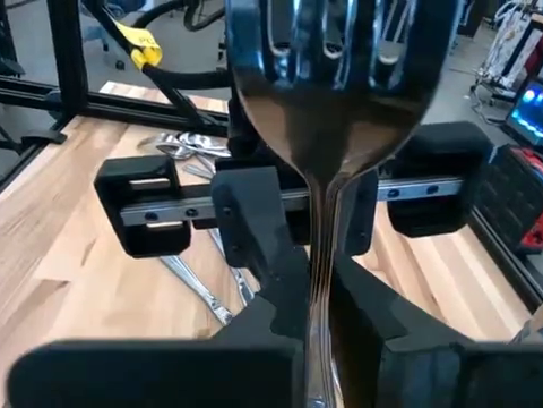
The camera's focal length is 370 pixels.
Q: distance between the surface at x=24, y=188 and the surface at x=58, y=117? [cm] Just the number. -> 22
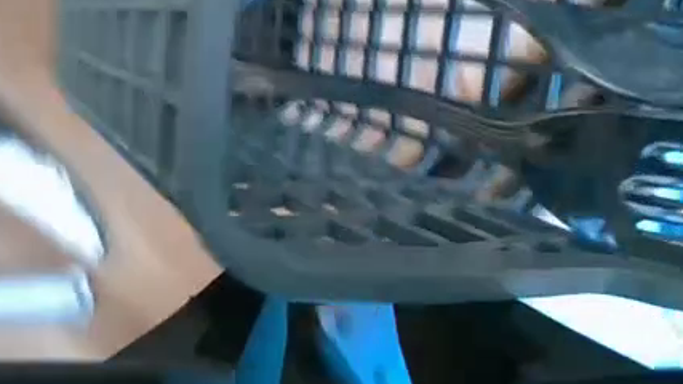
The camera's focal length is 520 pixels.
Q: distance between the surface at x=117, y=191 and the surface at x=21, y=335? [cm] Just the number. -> 6
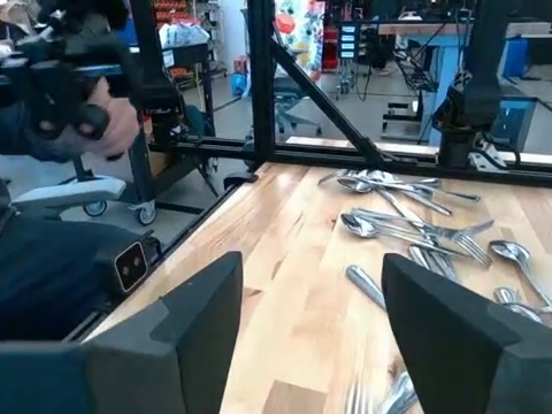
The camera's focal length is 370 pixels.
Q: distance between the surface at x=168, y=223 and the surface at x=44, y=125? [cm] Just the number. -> 163
